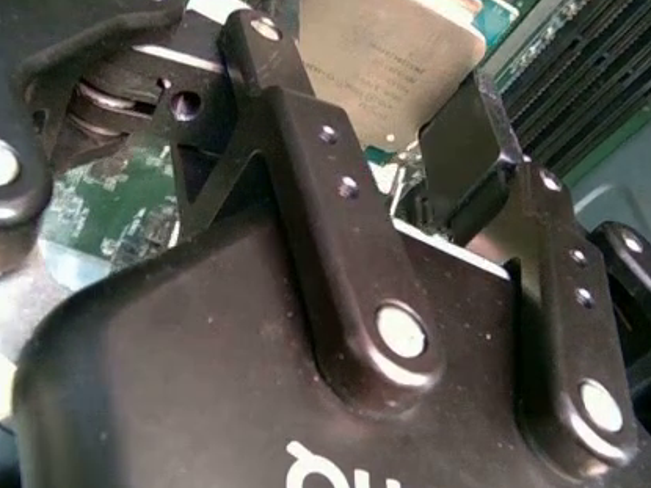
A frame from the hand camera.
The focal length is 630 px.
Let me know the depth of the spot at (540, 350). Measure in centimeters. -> Roughly 7 centimeters.
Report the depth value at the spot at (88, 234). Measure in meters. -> 0.23 meters.
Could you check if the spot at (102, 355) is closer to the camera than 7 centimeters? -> Yes.
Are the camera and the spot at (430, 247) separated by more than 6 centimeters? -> Yes.
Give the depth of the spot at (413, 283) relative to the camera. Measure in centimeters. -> Around 7 centimeters.
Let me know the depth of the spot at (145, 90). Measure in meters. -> 0.10 meters or so.
